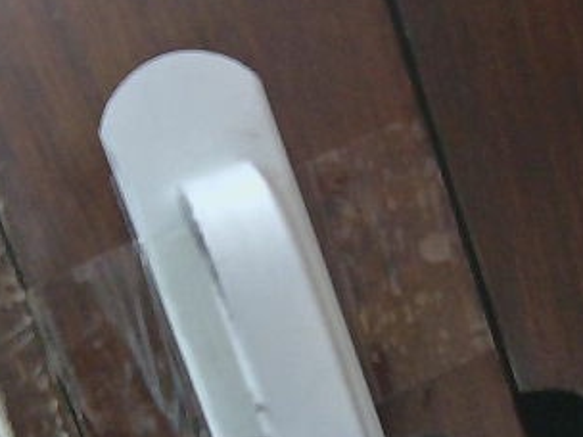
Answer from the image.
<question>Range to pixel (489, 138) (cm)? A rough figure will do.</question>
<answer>17 cm</answer>
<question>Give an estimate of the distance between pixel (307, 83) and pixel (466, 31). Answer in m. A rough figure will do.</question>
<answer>0.03 m</answer>
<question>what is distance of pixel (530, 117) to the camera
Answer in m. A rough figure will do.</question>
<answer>0.17 m</answer>
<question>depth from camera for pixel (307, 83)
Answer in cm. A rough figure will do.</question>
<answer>16 cm</answer>
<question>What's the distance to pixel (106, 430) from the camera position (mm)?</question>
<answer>161 mm</answer>
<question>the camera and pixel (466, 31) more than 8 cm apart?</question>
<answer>Yes</answer>
